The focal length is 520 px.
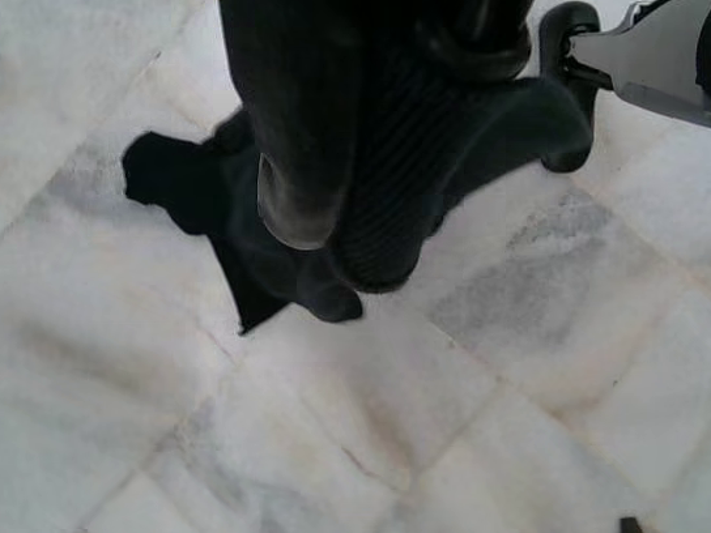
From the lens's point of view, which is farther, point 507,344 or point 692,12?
point 507,344

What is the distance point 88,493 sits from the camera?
25.11 inches

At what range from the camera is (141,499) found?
2.110 feet

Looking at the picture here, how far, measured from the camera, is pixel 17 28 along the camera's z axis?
589mm

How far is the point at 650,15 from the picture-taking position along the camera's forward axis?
0.42 metres

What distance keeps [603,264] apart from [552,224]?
0.08 m

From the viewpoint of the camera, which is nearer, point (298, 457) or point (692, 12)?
point (692, 12)

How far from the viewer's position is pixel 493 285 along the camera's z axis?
0.65 metres

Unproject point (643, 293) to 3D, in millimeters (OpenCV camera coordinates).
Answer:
(355, 33, 656)

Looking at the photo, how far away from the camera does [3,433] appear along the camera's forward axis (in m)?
0.62

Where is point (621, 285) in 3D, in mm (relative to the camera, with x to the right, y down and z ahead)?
(327, 24, 654)

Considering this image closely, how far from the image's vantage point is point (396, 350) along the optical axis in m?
0.65

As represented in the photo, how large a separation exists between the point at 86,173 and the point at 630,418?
0.73 metres

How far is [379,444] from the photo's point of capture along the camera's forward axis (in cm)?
65.7

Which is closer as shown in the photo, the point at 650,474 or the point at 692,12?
the point at 692,12

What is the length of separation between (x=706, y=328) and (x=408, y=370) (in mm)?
377

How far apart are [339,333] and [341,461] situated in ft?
0.54

